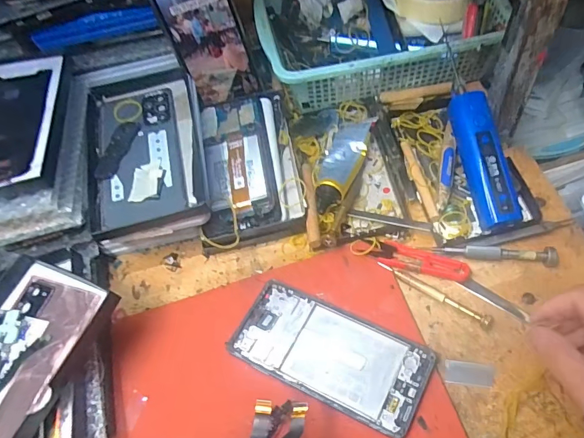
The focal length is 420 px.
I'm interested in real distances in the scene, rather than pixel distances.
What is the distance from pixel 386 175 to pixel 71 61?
0.324m

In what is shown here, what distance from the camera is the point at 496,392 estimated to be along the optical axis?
300 mm

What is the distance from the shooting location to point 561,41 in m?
0.524

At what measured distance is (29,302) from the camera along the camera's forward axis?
36.2 centimetres

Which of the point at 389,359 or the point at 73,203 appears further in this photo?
the point at 73,203

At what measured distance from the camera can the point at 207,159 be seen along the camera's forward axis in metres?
0.434

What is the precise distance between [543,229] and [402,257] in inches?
5.36

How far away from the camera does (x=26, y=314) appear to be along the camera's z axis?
35.5 centimetres

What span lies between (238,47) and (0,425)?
0.392 metres

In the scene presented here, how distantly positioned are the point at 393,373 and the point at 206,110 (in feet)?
1.064

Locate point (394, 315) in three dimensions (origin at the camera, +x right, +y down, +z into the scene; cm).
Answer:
(9.0, 8.4, 34.7)

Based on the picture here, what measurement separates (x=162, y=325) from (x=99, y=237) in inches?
3.55

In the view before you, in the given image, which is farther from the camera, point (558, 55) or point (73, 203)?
point (558, 55)

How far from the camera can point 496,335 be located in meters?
0.325

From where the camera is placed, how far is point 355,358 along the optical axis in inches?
13.02

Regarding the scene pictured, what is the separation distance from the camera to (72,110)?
0.429 m

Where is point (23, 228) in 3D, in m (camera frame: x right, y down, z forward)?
(-0.211, 0.010, 0.371)

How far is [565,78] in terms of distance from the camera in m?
0.550

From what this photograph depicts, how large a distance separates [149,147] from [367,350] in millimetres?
270

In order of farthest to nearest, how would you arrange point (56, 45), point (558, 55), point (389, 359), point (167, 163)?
point (558, 55)
point (56, 45)
point (167, 163)
point (389, 359)

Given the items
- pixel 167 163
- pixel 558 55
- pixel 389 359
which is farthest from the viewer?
pixel 558 55

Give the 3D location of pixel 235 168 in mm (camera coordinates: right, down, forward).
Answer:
(-52, -48, 425)

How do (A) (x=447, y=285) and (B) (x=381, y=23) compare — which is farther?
(B) (x=381, y=23)
